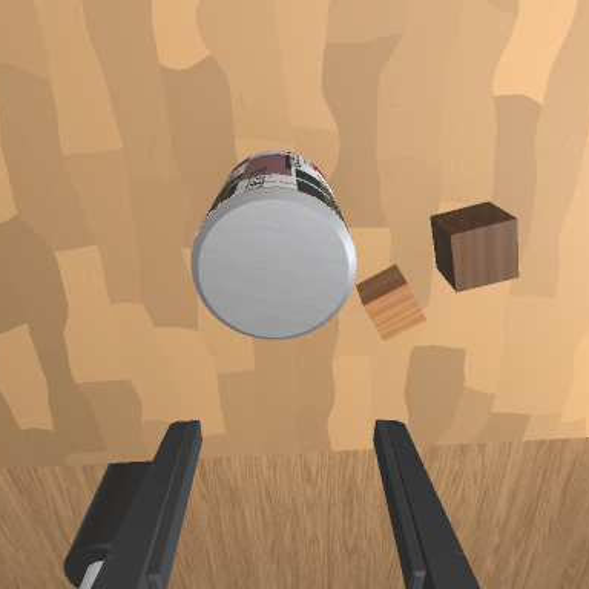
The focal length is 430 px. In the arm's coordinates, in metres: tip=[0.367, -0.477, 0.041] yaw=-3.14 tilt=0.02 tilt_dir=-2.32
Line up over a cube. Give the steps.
Cube: at (476, 246)
Where the gripper would land: (286, 259)
Gap right in the image ≈ 0.117 m
Gap up in the image ≈ -0.019 m, after correcting for the viewing angle (in raw pixels, the point is above the landing spot)
Image right, in the arm's axes = (cos(yaw), sin(yaw)) = (cos(-3.14), sin(-3.14)) = (-1.000, -0.002)
Image up, in the arm's axes = (-sin(yaw), cos(yaw)) = (0.002, -1.000)
Move = gap right × image right + gap up × image up = 0.117 × (-1.000, -0.002) + (-0.019) × (0.002, -1.000) = (-0.117, 0.019) m
New position = tip + move = (0.367, -0.477) + (-0.117, 0.019) = (0.250, -0.458) m
Distance to move = √((-0.117)² + 0.019²) = 0.119 m
Lined up already (within 0.02 m)? 0.119 ≥ 0.02, so no
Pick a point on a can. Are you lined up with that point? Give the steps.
Can: at (273, 249)
Where the gripper would land: (286, 259)
Gap right in the image ≈ -0.005 m
Gap up in the image ≈ 0.004 m
Image right, in the arm's axes = (cos(yaw), sin(yaw)) = (cos(-3.14), sin(-3.14)) = (-1.000, -0.002)
Image up, in the arm's axes = (-sin(yaw), cos(yaw)) = (0.002, -1.000)
Move = gap right × image right + gap up × image up = -0.005 × (-1.000, -0.002) + 0.004 × (0.002, -1.000) = (0.005, -0.004) m
New position = tip + move = (0.367, -0.477) + (0.005, -0.004) = (0.372, -0.481) m
Distance to move = √(0.005² + (-0.004)²) = 0.006 m
Lined up (within 0.02 m)? 0.006 < 0.02, so yes
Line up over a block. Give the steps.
Block: at (390, 302)
Where the gripper would land: (286, 259)
Gap right in the image ≈ 0.071 m
Gap up in the image ≈ -0.063 m
Image right, in the arm's axes = (cos(yaw), sin(yaw)) = (cos(-3.14), sin(-3.14)) = (-1.000, -0.002)
Image up, in the arm's axes = (-sin(yaw), cos(yaw)) = (0.002, -1.000)
Move = gap right × image right + gap up × image up = 0.071 × (-1.000, -0.002) + (-0.063) × (0.002, -1.000) = (-0.071, 0.063) m
New position = tip + move = (0.367, -0.477) + (-0.071, 0.063) = (0.296, -0.414) m
Distance to move = √((-0.071)² + 0.063²) = 0.095 m
Lined up already (within 0.02 m)? 0.095 ≥ 0.02, so no
